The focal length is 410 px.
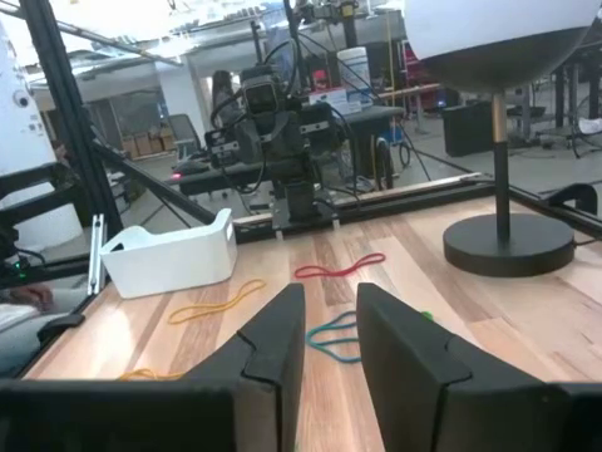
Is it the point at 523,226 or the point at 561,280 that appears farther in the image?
the point at 523,226

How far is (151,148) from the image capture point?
4468mm

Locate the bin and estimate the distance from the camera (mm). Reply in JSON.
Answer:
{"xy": [168, 255], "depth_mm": 593}

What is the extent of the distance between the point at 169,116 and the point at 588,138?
14.440ft

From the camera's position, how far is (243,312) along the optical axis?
51.6 cm

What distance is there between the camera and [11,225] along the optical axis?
0.767m

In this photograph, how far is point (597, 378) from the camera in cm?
31.4

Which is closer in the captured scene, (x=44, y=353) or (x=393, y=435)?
(x=393, y=435)

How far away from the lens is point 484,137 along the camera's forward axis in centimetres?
469.1

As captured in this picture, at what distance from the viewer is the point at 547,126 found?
483.5cm

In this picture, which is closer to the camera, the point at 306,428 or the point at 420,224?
the point at 306,428

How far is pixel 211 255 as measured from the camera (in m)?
0.597

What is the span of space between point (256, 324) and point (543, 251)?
19.02 inches

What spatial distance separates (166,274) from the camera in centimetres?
60.5

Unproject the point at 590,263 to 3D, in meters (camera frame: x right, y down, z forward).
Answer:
(0.336, 0.043, 0.476)

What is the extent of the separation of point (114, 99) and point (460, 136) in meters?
3.875

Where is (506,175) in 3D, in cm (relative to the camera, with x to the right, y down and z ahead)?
(25.4, -6.3, 50.7)

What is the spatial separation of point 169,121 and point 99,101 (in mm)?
913
